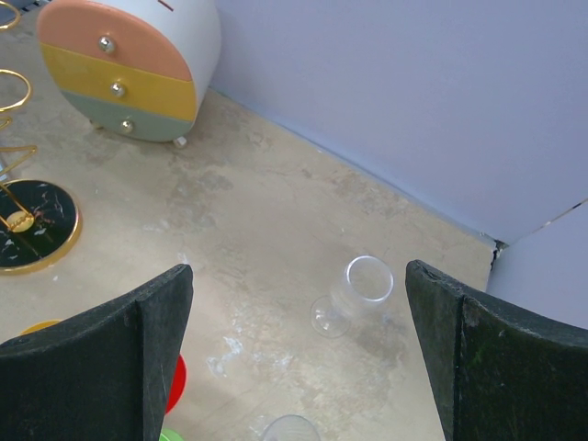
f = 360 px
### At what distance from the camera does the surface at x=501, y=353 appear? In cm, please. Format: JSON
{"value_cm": 7.8}

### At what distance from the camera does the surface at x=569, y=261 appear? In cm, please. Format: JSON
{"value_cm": 55.8}

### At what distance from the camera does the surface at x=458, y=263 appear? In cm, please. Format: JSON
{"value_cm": 69.2}

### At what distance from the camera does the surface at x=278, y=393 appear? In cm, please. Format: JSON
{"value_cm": 51.7}

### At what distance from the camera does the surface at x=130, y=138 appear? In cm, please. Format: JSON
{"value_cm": 67.2}

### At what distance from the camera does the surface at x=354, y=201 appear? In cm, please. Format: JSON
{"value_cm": 71.0}

